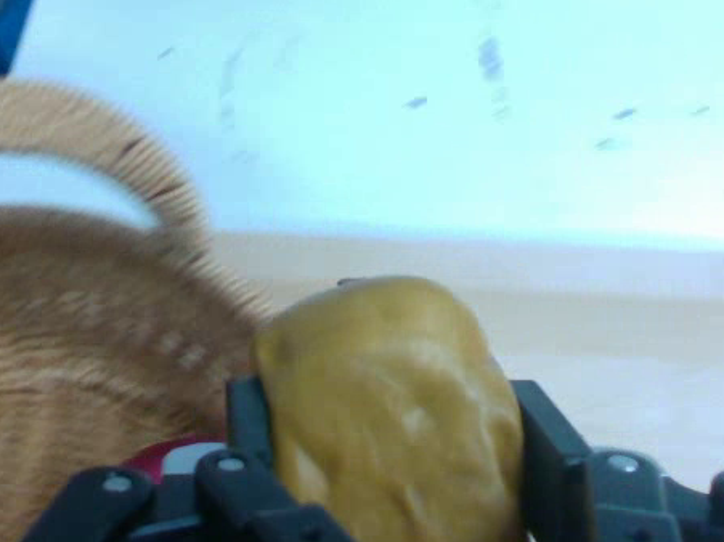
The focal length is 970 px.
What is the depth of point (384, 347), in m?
0.163
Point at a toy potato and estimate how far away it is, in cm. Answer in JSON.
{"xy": [395, 422], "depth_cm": 15.8}
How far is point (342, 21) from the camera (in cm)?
44.5
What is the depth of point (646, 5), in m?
0.428
